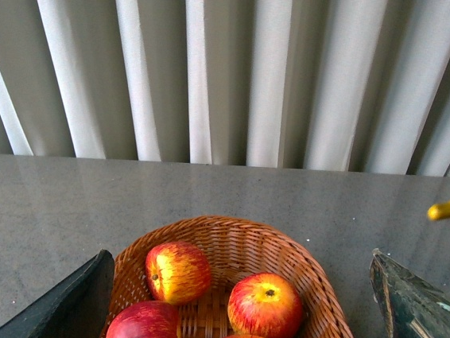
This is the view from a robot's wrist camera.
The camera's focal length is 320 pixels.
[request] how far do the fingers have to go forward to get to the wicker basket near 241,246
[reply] ~23 centimetres
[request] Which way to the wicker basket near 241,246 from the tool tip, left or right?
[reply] Right
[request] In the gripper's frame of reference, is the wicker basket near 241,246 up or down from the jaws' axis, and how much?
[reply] Down: 18 centimetres
